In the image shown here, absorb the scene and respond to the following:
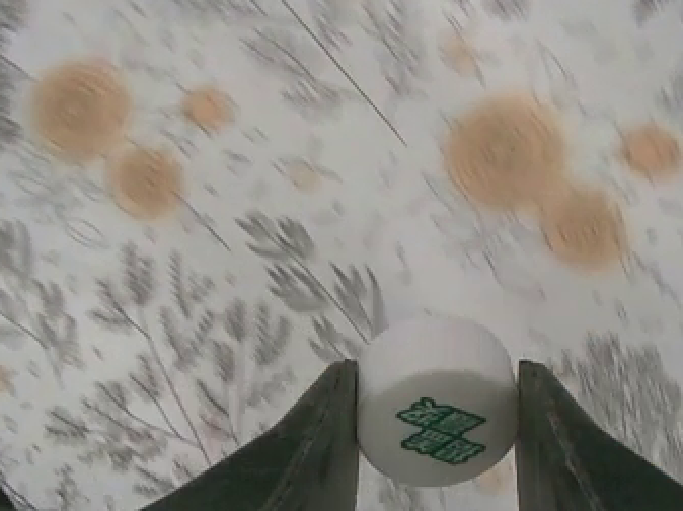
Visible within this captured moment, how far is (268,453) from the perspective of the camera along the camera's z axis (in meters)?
0.097

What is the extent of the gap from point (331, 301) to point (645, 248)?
4.73 inches

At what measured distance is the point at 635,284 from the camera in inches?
11.20

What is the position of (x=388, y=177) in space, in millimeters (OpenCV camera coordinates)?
(19, -30, 308)

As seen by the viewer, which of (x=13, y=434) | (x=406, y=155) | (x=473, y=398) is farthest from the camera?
(x=13, y=434)

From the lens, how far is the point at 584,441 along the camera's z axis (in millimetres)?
98

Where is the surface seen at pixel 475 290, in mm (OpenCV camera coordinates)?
(51, 13, 297)

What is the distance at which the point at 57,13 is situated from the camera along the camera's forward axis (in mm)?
343

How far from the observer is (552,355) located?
0.288m

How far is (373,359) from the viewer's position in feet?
0.449

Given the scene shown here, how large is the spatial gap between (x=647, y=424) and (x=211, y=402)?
0.540 ft

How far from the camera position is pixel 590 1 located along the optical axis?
0.298 metres

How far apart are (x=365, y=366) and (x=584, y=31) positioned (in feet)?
0.689

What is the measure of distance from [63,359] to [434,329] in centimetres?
22.8

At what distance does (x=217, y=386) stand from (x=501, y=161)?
0.139 m

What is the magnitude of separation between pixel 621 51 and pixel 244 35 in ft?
0.484

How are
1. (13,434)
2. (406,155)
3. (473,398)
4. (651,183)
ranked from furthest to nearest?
(13,434), (406,155), (651,183), (473,398)

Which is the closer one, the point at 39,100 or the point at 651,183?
the point at 651,183

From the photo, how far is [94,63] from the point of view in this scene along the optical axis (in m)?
0.337

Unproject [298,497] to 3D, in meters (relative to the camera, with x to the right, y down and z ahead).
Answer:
(-0.004, 0.026, 0.085)

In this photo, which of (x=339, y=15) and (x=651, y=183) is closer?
(x=651, y=183)

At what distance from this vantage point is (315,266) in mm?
310
